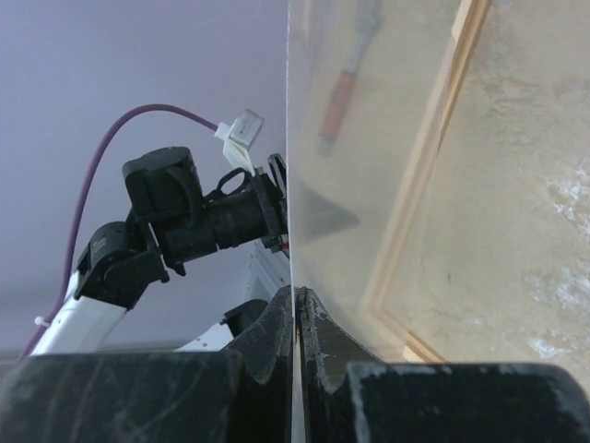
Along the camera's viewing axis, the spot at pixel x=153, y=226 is forty-one centimetres out.
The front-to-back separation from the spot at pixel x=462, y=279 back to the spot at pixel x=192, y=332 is forty-six centimetres.
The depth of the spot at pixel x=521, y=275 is thirty-six centimetres.
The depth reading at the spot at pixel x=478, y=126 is forty-one centimetres.
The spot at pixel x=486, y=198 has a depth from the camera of forty centimetres.
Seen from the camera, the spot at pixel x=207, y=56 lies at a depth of sixty-five centimetres.
